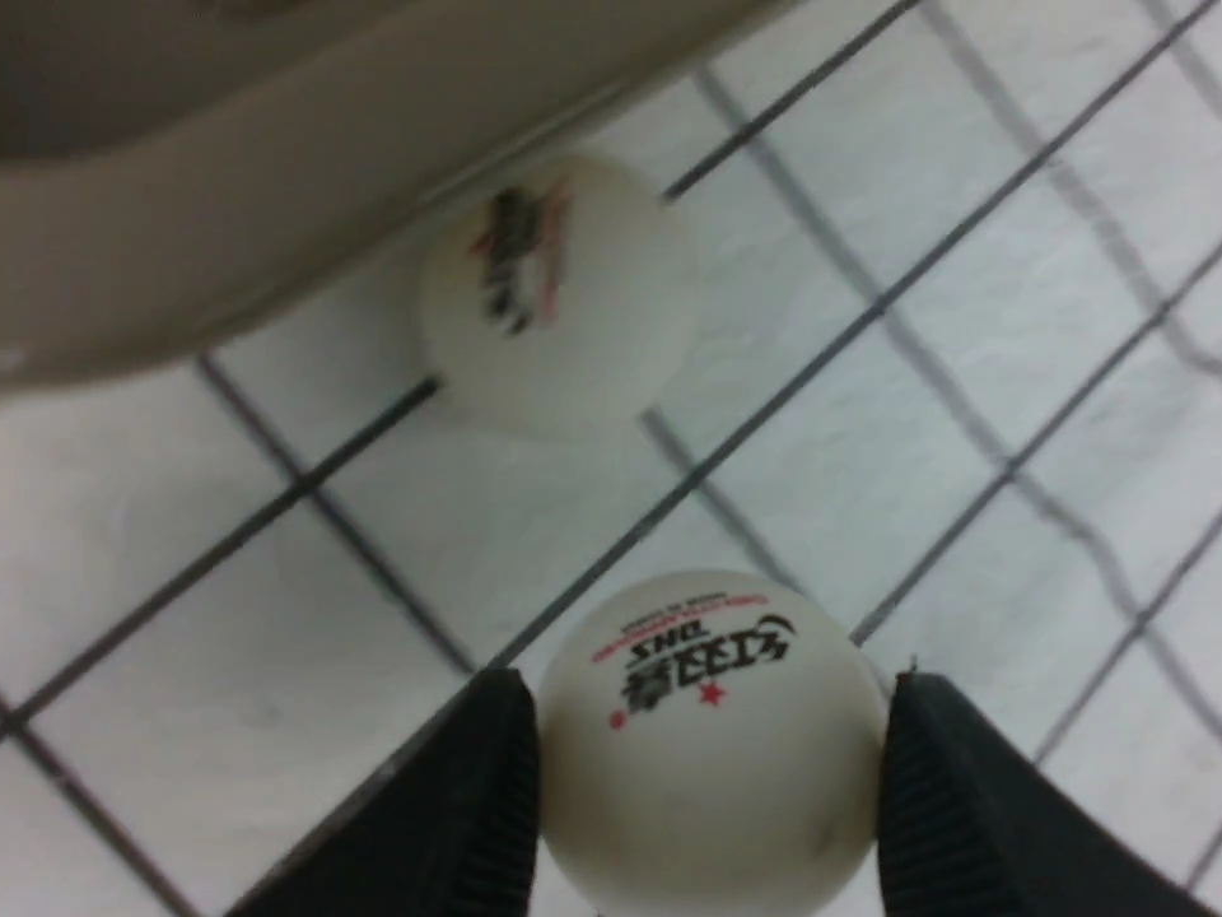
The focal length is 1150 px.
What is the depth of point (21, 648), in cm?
15.7
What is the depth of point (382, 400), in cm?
17.9
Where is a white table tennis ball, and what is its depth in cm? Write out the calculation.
Location: (559, 275)
Edges: (440, 373), (689, 237)
Apparent size = sqrt((689 - 440)^2 + (373 - 237)^2) = 284 px
Actual size: about 4.1 cm
Depth = focal length * actual size / apparent size = 1150 * 4.1 / 284 = 16.6 cm
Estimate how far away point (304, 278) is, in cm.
9.0
